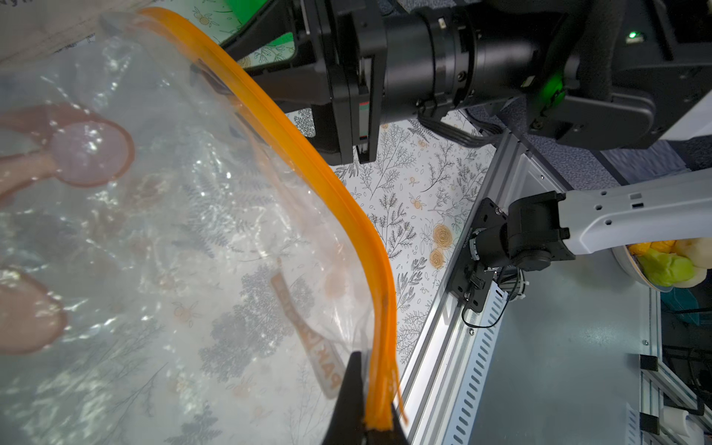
Input: How much extra depth does the point at (536, 420) have over the point at (639, 28)? A rough figure will do.
Output: Something like 282 mm.
Input: Along the viewing direction, how far away is the point at (202, 352)? A rough figure will do.
Output: 260 mm from the camera.
Input: Depth-wise, which is further back, the point at (608, 72) or the point at (584, 132)?
Output: The farther one is the point at (584, 132).
Input: The point at (196, 293) is less than 100 mm from camera, true?
Output: No
Input: What depth does the camera see the point at (275, 394) at? A rough figure will do.
Output: 276 mm from the camera.
Input: What's the spatial distance between the point at (639, 28) and the point at (202, 352)? A rough figure will do.
Output: My estimate is 393 mm.
Input: What's the 3D distance the point at (584, 132) to the point at (196, 293)? A rough figure will do.
Output: The distance is about 355 mm.
